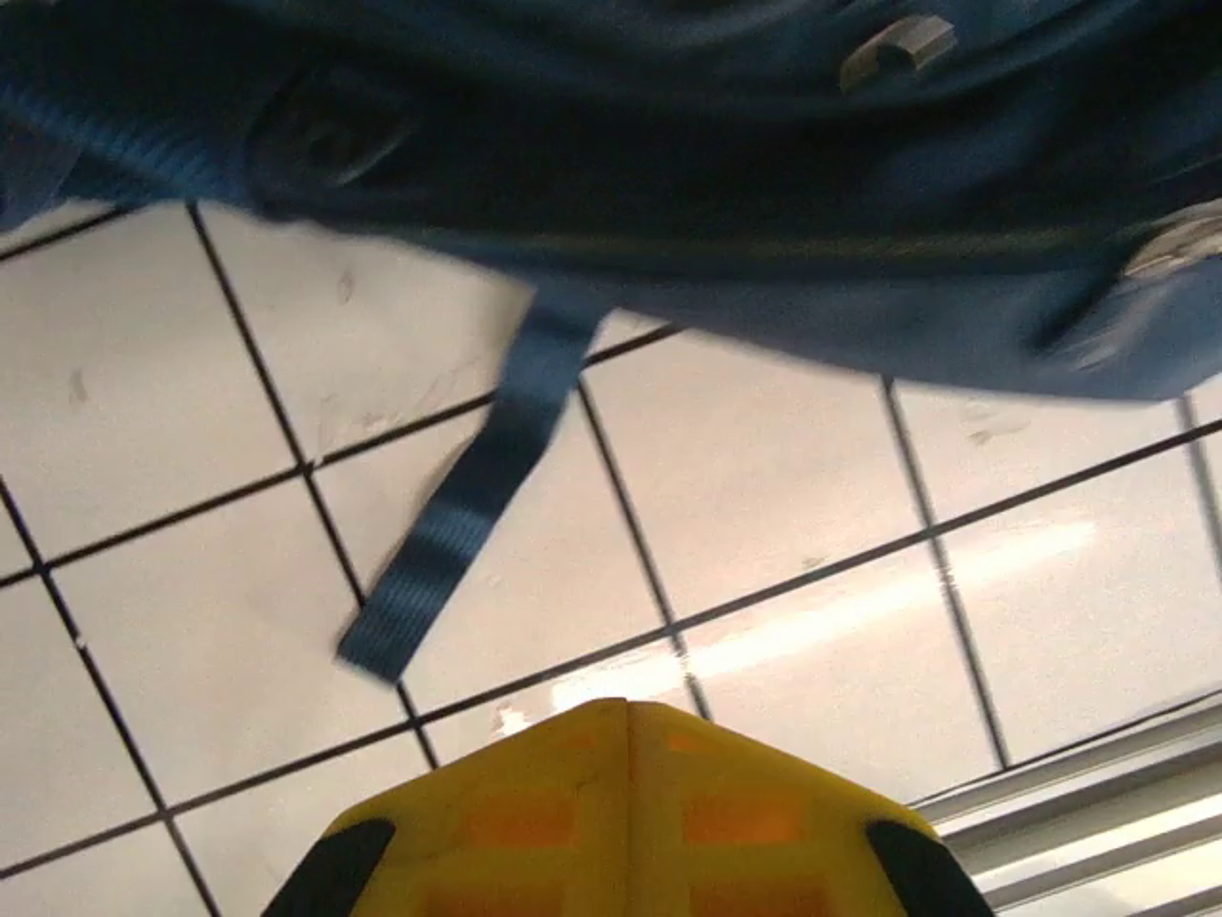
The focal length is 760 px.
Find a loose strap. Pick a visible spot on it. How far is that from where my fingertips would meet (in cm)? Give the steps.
Where the fingertips would meet: at (618, 738), depth ≈ 9.4 cm
Loose strap: at (468, 518), depth ≈ 26.1 cm
Ahead = object depth − fingertip depth = 26.1 − 9.4 = 16.7 cm
Right of the fingertips ≈ -4.9 cm
Down from the fingertips ≈ -1.5 cm
Distance = √(ahead² + right² + down²) = √(16.7² + (-4.9)² + (-1.5)²) = 17.5 cm
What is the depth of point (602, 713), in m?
0.085
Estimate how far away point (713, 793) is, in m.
0.071
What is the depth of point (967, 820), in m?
0.288
